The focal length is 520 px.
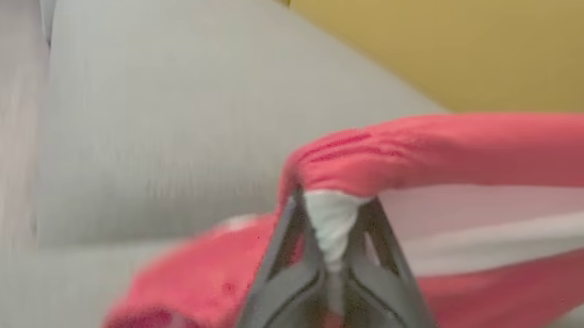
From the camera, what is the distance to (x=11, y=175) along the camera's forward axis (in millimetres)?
1056

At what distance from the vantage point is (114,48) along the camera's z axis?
29.24 inches

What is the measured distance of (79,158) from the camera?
0.513 metres

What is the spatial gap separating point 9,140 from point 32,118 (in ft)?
0.395

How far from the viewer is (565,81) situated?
26.96 inches

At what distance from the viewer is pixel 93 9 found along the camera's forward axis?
959 millimetres

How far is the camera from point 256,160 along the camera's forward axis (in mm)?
522

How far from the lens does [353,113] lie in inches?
25.11

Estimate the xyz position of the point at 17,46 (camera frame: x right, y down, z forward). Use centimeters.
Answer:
(-87.9, -37.9, 173.2)

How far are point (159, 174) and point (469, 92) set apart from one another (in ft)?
1.877

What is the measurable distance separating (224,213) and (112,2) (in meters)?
0.668

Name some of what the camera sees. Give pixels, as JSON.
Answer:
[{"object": "garment", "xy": [521, 162]}]

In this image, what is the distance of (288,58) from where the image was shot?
80.3 centimetres

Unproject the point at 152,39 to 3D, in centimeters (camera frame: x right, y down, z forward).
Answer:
(-20.0, -18.1, 77.6)
